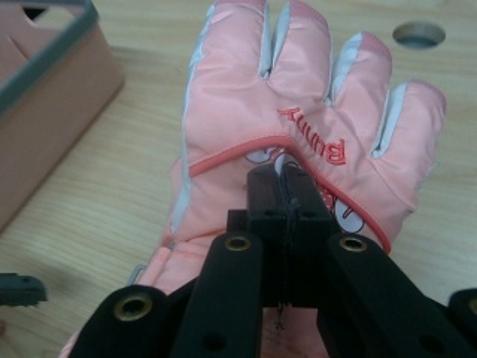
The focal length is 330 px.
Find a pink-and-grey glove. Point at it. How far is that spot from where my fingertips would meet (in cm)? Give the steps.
Where the fingertips would meet: at (269, 197), depth ≈ 11.2 cm
Pink-and-grey glove: at (280, 106), depth ≈ 12.5 cm
Forward = object depth − fingertip depth = 12.5 − 11.2 = 1.3 cm
Right of the fingertips ≈ 0.5 cm
Down from the fingertips ≈ -3.4 cm
Distance = √(forward² + right² + down²) = √(1.3² + 0.5² + (-3.4)²) = 3.7 cm
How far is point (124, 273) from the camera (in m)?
0.24
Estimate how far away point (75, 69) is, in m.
0.30
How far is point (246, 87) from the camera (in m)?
0.13
